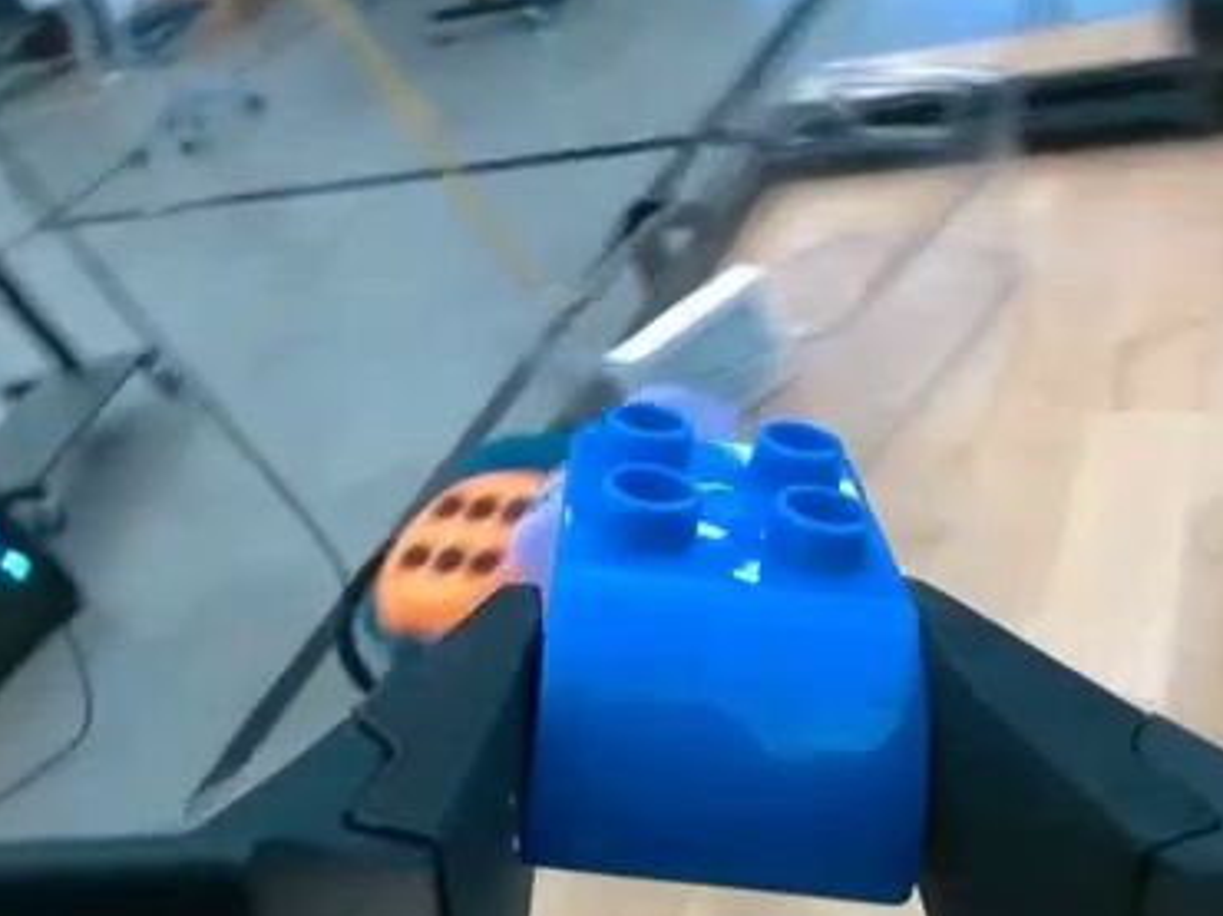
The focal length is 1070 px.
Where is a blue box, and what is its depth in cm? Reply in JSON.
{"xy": [728, 768], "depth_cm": 8.5}
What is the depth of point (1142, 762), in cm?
6.7
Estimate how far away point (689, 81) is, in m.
3.324
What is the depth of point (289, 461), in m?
2.486
